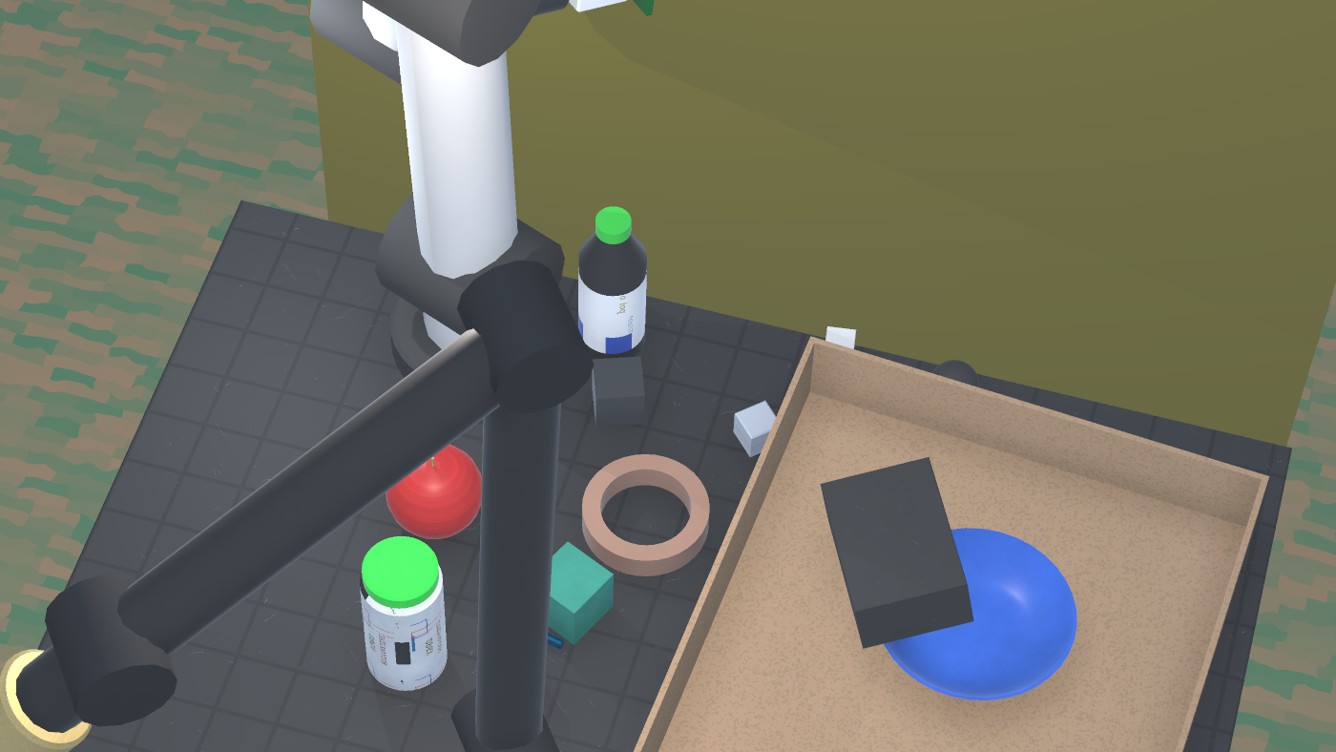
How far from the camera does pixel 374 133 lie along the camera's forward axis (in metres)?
3.25

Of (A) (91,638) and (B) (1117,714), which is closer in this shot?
(A) (91,638)

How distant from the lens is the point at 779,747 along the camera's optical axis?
8.872 feet

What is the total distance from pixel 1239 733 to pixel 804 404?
817mm

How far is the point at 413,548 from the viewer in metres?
2.64

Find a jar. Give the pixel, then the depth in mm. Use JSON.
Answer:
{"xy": [403, 614], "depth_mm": 2631}

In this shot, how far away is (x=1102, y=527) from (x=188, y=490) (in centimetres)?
77.0

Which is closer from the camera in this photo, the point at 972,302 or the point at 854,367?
the point at 854,367

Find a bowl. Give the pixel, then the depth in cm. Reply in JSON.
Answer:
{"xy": [1003, 626], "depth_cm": 277.1}

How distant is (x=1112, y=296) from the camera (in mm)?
3144

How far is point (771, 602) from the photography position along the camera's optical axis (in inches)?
109.60

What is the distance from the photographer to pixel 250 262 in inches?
117.38

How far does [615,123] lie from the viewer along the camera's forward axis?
3.14m

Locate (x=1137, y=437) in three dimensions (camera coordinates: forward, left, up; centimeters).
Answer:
(280.1, -39.1, -5.1)

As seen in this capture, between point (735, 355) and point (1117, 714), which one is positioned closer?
point (1117, 714)

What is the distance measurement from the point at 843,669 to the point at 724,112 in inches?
23.40

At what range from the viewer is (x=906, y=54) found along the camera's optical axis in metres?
2.96

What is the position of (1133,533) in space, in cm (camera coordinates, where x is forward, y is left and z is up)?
(283.1, -39.1, -13.3)
